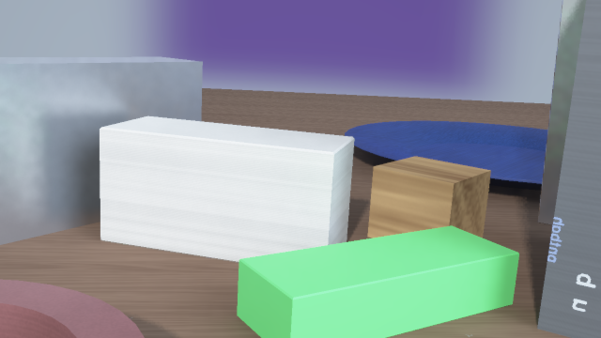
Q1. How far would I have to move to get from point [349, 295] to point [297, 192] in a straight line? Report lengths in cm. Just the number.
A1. 6.7

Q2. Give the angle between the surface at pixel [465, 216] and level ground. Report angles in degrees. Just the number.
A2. 90

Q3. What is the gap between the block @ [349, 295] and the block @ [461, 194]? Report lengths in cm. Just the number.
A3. 1.7

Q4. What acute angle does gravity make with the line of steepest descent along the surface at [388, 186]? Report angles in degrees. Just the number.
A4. 0

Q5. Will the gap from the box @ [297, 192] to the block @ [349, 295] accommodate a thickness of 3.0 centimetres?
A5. Nope.

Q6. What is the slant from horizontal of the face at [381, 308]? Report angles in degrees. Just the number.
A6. 90

